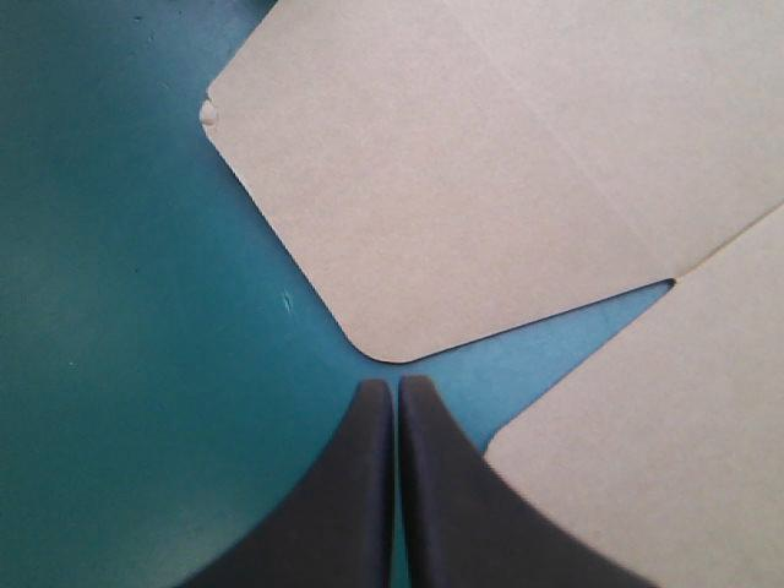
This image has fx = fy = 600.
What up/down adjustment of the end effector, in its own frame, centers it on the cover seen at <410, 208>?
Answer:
Roughly 14 mm up.
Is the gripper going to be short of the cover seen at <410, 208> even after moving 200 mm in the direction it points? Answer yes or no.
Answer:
no
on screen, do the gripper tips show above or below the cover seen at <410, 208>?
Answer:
In the picture, the gripper tips are below the cover seen at <410, 208>.
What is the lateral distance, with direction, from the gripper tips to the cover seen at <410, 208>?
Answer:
8 mm right to line up with the cover seen at <410, 208>.
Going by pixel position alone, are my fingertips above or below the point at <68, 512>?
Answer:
In the shot, the fingertips are above the point at <68, 512>.
